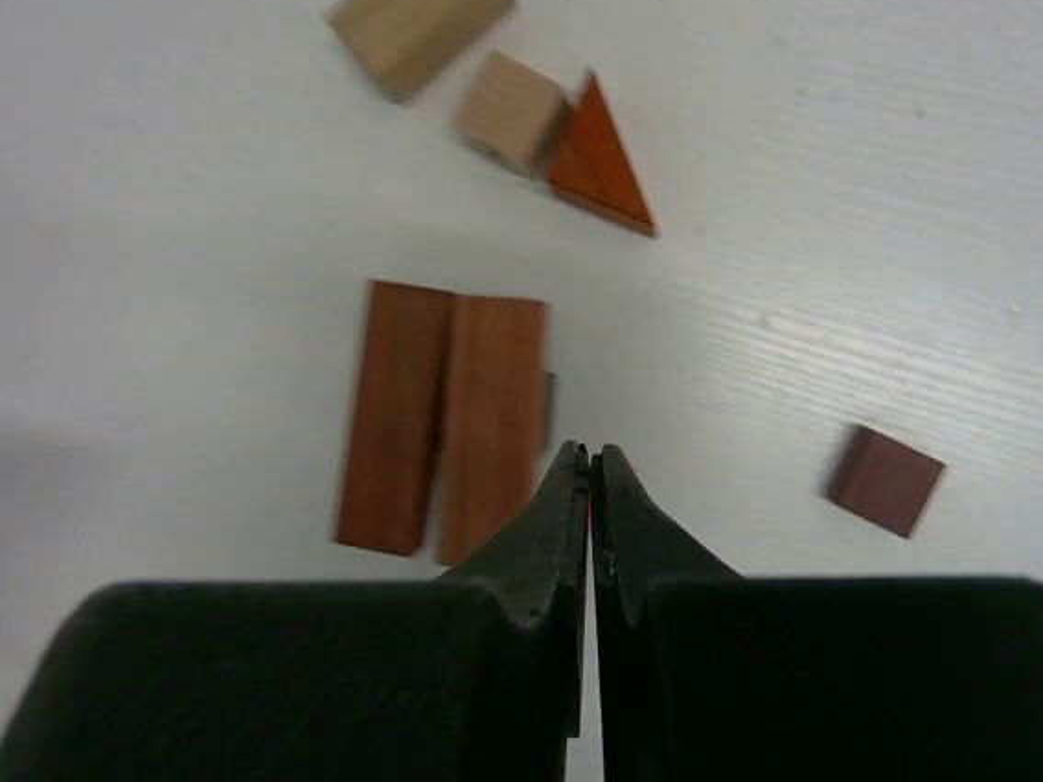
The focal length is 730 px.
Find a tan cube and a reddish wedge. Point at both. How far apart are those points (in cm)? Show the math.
Tan cube: pixel (510, 109), depth ≈ 24.5 cm
Reddish wedge: pixel (598, 166), depth ≈ 24.2 cm
Gap across the image ≈ 3.6 cm
Depth gap = 24.5 - 24.2 = 0.3 cm
Total distance = √(gap across the image² + depth gap²) = √(3.6² + 0.3²) = 3.6 cm
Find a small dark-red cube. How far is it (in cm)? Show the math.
Location: (883, 481)
Edges: (864, 519), (902, 442)
Span in the image = √((902 - 864)² + (519 - 442)²) = 86 px
True span ≈ 3.0 cm
Depth = focal length · true span / span in the image = 730 · 3.0 / 86 = 25.5 cm
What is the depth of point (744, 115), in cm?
26.5
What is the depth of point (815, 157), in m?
0.263
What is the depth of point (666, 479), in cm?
27.0
